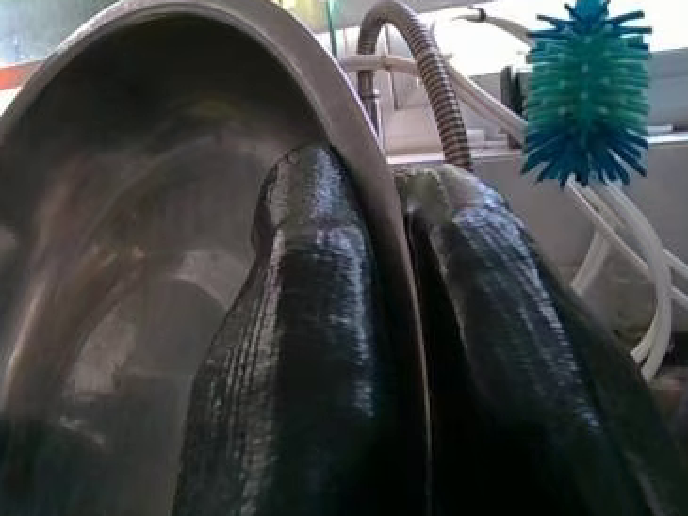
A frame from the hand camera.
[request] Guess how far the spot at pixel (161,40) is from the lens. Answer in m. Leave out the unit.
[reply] 0.158
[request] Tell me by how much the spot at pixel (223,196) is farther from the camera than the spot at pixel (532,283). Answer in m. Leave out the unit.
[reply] 0.103
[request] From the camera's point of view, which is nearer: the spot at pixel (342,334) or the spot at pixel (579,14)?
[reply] spot at pixel (342,334)
